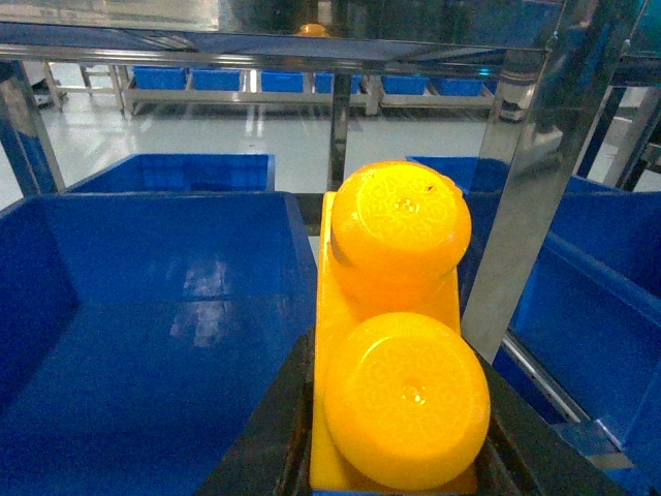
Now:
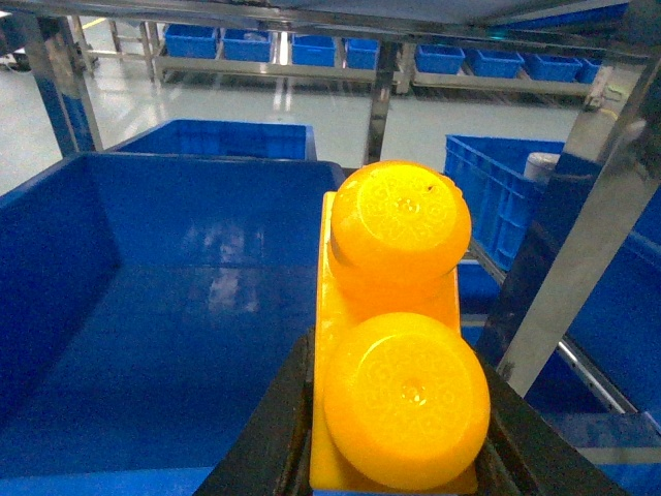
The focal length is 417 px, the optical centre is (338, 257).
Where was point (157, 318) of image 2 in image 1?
[117, 358]
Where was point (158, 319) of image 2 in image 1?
[118, 359]
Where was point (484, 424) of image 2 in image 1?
on the gripper
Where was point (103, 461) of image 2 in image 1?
out of view
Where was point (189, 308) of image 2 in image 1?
[150, 345]
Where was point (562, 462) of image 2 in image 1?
on the gripper
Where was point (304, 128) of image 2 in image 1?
[266, 157]
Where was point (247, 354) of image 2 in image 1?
[209, 389]
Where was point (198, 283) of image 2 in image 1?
[160, 319]
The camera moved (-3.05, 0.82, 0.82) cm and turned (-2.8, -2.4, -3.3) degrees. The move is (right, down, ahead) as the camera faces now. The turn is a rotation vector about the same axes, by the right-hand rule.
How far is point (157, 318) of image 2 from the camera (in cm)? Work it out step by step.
Match in image 1: (117, 358)
Lens distortion: small
With the camera's turn undone = (117, 358) rotated by (2.8, 2.4, 3.3) degrees = (136, 323)
Shift in x = 136 - 157 = -21 px
Pixels from centre = 136 - 338 = -202 px
Depth = (focal length * move right - pixels from centre * move ahead) / shift = (417 * (-3.05) - (-202) * 0.82) / (-21) = (-1271.85 - (-165.64)) / (-21) = -1106.21 / (-21) = 52.7 cm
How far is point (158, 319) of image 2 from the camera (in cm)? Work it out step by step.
Match in image 1: (118, 359)
Lens distortion: small
With the camera's turn undone = (118, 359) rotated by (2.8, 2.4, 3.3) degrees = (137, 324)
Shift in x = 137 - 158 = -21 px
Pixels from centre = 137 - 338 = -201 px
Depth = (focal length * move right - pixels from centre * move ahead) / shift = (417 * (-3.05) - (-201) * 0.82) / (-21) = (-1271.85 - (-164.82)) / (-21) = -1107.03 / (-21) = 52.7 cm
